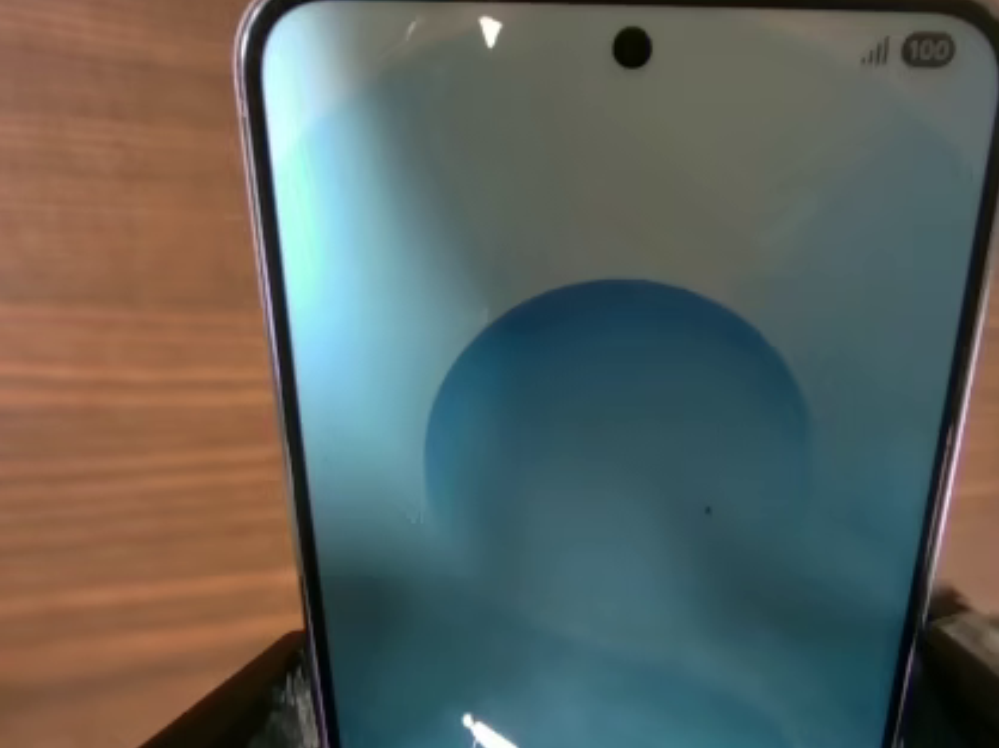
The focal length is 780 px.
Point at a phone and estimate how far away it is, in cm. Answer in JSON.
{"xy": [624, 192], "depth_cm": 7.6}
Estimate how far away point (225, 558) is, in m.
0.236
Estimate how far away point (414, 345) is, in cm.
8.1
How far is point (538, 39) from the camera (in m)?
0.071
